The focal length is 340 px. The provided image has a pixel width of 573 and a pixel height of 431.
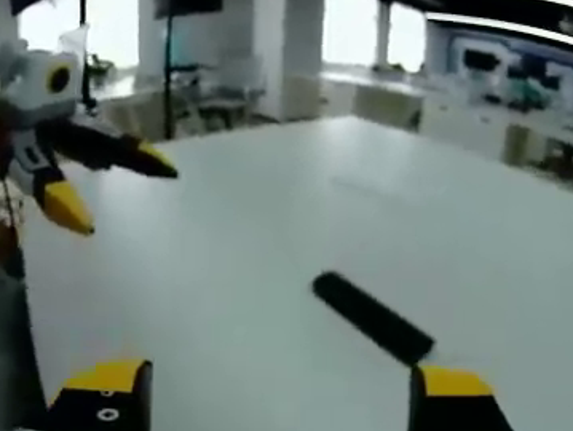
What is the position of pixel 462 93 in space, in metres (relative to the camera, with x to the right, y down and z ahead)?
(1.790, -1.213, 2.933)

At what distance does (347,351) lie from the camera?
0.295 m

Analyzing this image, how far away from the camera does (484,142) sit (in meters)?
2.428

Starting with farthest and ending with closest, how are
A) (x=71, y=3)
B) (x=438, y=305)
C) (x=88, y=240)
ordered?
(x=71, y=3), (x=88, y=240), (x=438, y=305)

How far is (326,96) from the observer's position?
3.651 m

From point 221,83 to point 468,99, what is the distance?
8.355ft

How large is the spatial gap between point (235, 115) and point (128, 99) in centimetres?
137.4

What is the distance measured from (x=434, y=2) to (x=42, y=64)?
18.261ft

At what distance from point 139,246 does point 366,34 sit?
5077mm

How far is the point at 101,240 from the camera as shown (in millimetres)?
426

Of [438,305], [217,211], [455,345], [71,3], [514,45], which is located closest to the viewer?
[455,345]

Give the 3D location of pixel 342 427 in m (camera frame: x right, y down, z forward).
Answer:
(0.044, 0.165, 0.224)

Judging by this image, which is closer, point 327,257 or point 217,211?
point 327,257

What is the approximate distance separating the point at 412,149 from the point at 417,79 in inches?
129.86

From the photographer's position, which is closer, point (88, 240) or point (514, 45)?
point (88, 240)

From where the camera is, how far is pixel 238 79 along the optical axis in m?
3.565

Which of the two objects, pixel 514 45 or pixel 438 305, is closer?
pixel 438 305

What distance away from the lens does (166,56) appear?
1.775 metres

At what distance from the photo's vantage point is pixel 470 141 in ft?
8.259

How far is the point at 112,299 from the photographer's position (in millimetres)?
328

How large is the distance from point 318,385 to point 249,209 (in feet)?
1.078

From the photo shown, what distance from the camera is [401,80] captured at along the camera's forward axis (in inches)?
137.32

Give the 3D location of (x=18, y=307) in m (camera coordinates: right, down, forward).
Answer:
(-0.317, 0.115, 0.298)
